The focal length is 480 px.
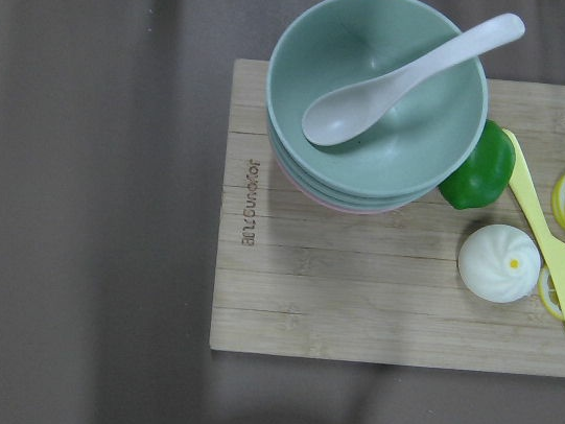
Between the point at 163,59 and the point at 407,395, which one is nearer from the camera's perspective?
the point at 407,395

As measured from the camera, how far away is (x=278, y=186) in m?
0.40

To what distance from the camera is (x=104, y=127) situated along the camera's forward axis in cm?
41.6

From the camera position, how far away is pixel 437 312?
389mm

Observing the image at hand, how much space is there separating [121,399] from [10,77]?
0.29 metres

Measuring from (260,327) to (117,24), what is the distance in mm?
290

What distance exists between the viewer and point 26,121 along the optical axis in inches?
16.38

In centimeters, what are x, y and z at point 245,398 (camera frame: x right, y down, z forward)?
(-3.0, 15.3, 39.2)

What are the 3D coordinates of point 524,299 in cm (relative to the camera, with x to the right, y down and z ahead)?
(19.6, 7.1, 39.2)

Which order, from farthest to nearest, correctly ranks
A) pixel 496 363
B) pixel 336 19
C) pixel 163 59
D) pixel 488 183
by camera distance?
pixel 163 59
pixel 496 363
pixel 488 183
pixel 336 19

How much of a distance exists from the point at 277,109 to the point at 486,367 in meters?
0.26

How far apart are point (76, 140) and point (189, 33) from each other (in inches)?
5.30

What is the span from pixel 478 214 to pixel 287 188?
0.16m

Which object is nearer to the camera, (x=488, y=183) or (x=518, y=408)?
(x=488, y=183)

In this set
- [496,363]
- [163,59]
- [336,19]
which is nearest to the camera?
[336,19]

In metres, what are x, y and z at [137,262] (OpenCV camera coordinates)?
(-0.122, 0.043, 0.404)

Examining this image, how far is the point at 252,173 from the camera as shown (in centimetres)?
39.8

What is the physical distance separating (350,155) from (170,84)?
17.9 centimetres

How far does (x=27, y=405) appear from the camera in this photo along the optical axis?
390 millimetres

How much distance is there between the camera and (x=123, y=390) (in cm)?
39.2

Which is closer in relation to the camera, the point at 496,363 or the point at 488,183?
the point at 488,183

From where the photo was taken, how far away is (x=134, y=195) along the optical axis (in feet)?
1.35

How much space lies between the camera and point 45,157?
41.3cm
